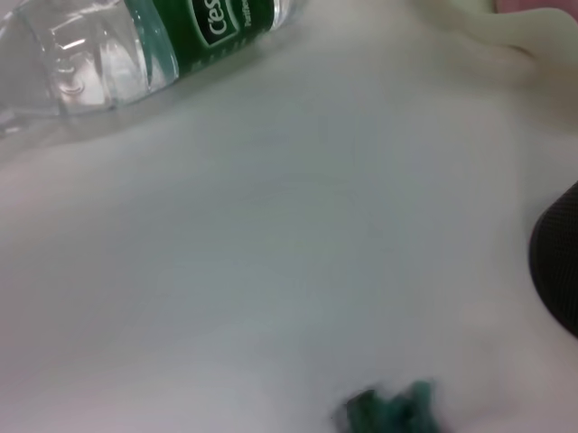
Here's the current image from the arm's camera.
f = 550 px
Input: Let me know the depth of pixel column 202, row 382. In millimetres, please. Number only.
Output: 216
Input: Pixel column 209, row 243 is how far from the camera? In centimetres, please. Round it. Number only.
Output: 24
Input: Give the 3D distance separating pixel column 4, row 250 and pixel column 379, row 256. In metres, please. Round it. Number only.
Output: 0.16
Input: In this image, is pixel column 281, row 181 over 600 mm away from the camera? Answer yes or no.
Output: no
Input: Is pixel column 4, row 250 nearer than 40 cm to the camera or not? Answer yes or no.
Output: yes
